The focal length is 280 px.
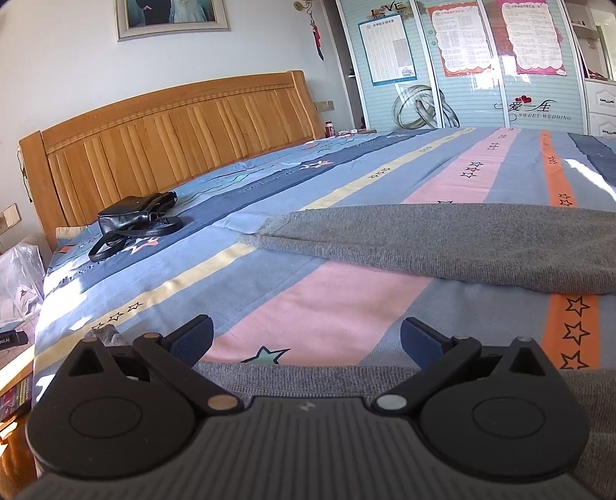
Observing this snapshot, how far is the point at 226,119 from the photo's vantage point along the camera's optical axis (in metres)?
1.40

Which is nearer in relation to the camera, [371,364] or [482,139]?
[371,364]

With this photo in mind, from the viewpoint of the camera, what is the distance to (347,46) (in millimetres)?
2167

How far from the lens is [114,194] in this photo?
102.5 centimetres

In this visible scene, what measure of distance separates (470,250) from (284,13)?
8.028 ft

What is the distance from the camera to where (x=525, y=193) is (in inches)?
14.30

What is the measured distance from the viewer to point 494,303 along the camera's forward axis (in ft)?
0.61

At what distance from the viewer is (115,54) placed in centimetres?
98.3

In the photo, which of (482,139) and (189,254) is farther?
(482,139)

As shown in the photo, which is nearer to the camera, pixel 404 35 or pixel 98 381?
pixel 98 381

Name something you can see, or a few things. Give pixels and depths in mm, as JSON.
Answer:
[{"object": "bed", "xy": [308, 292], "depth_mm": 274}, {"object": "grey garment", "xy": [462, 246], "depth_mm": 260}]

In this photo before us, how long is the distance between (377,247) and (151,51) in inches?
66.27

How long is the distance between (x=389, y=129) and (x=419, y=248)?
2458mm

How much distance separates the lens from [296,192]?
26.15 inches

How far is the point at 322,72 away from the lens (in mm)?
2126

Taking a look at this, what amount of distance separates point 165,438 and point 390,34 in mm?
2737

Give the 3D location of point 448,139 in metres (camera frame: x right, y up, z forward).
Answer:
(0.550, 0.442, 0.980)

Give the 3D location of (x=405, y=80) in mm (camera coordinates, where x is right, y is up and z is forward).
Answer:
(820, 1456, 2050)
